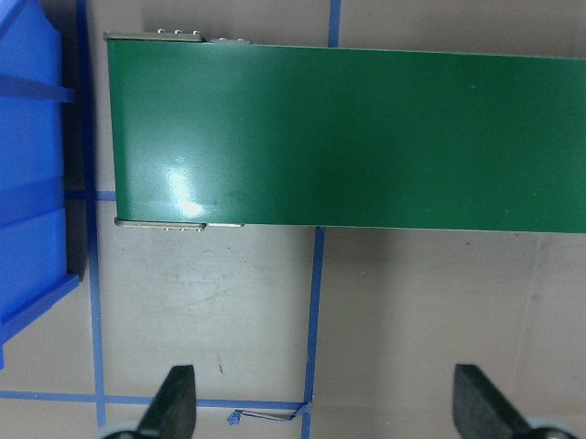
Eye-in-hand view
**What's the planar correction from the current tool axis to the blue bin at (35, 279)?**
253 millimetres to the left; 22 millimetres down.

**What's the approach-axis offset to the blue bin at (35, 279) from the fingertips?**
226 millimetres.

